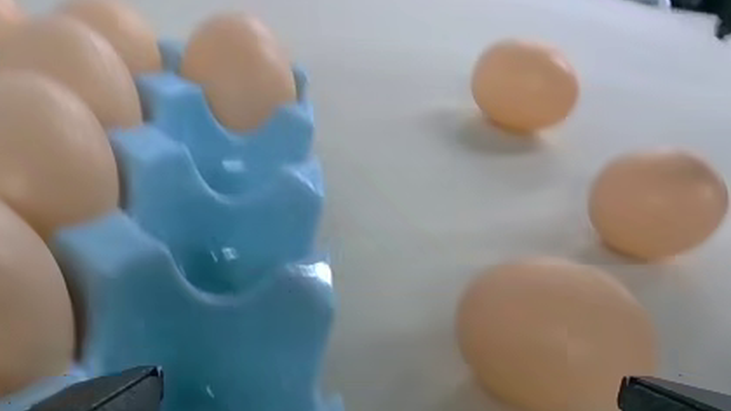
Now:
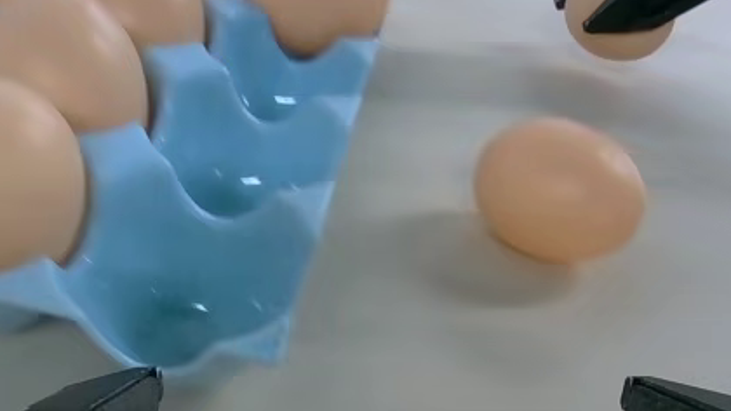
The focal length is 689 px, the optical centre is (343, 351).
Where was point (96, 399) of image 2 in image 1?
on the gripper
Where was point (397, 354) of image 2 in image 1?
out of view
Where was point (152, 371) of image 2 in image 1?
on the gripper
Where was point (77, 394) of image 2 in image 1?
on the gripper
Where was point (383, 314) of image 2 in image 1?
out of view
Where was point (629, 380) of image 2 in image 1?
on the gripper
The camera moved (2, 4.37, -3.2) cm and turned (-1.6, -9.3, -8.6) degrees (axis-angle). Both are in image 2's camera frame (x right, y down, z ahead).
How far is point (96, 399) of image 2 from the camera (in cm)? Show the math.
Same point in image 1: it moves with the camera, so can't triangulate
Depth ~ 7.9 cm
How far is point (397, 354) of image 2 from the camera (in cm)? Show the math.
Same point in image 1: out of view, so can't triangulate
Depth ~ 16.5 cm
